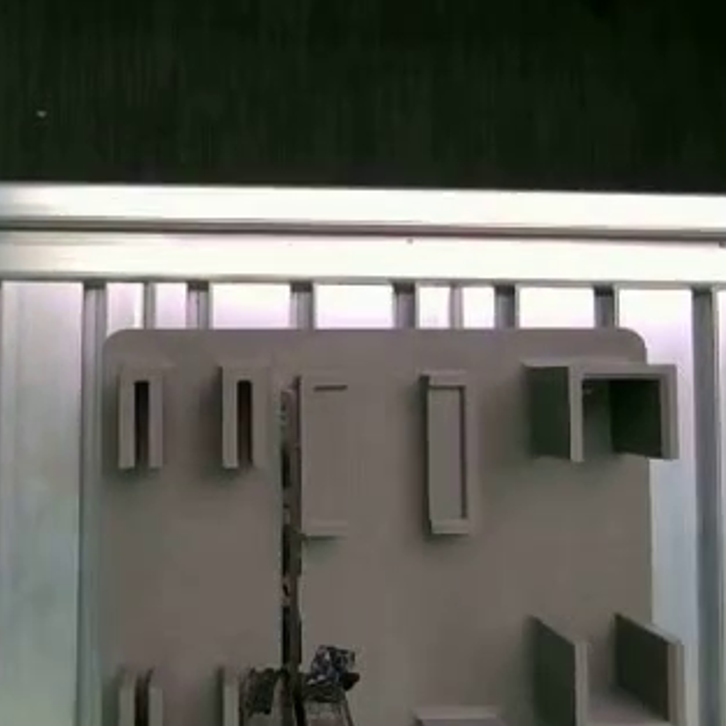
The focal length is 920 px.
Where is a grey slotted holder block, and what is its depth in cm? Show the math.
Position in the image: (451, 536)
Opposite edges: (98, 568), (650, 568)
Apparent size = 650 - 98 = 552 px
Real size ~ 20.8 cm
Depth = focal length * real size / apparent size = 920 * 20.8 / 552 = 34.7 cm
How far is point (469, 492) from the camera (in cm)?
33.2
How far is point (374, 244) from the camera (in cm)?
35.7
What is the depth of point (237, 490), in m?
0.343
